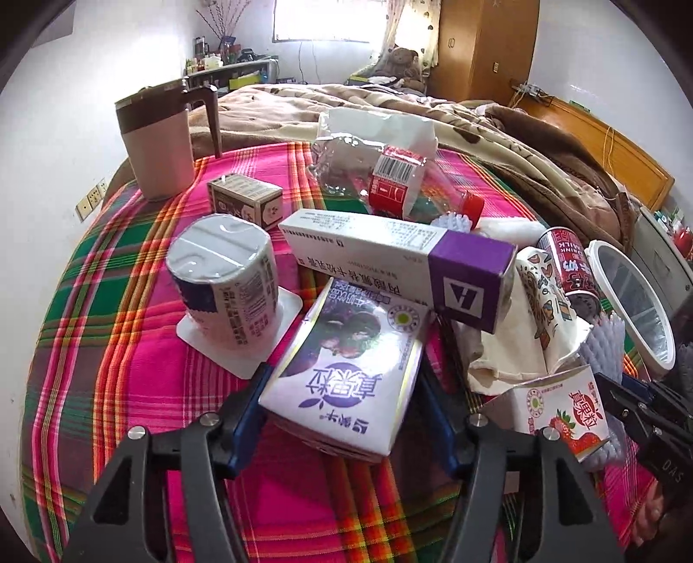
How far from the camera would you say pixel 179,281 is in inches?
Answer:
approx. 3.7 inches
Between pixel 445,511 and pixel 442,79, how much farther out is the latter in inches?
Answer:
approx. 59.6 inches
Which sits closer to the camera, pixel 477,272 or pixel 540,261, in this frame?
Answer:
pixel 477,272
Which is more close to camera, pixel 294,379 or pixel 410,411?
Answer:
pixel 294,379
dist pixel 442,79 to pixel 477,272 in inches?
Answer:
approx. 100.9 inches
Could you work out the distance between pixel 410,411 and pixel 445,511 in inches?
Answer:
approx. 2.2 inches
